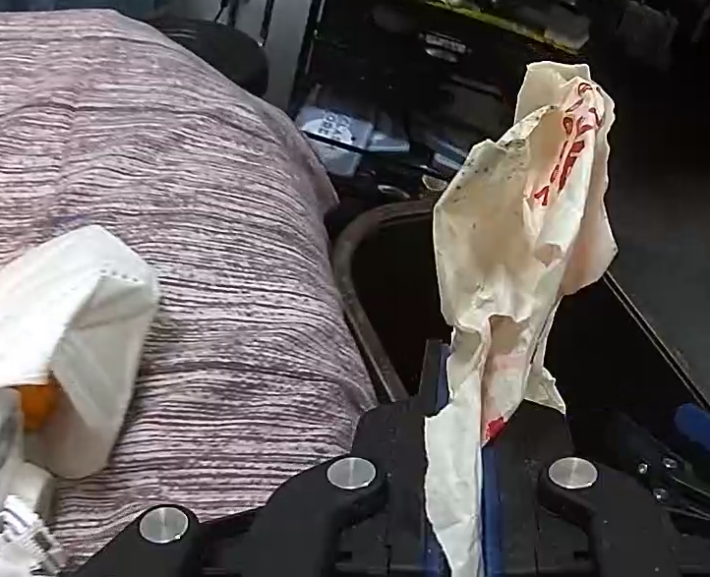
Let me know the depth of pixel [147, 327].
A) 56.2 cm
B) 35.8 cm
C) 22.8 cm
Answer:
C
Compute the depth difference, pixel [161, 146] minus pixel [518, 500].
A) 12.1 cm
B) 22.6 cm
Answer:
B
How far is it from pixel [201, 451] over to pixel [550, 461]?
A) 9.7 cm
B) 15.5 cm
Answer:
B
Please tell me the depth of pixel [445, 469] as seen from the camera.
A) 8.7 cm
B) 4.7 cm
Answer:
A
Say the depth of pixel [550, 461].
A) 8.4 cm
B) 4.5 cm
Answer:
A
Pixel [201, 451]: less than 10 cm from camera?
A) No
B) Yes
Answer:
A
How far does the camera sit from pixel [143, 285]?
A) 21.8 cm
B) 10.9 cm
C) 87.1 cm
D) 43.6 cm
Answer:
A
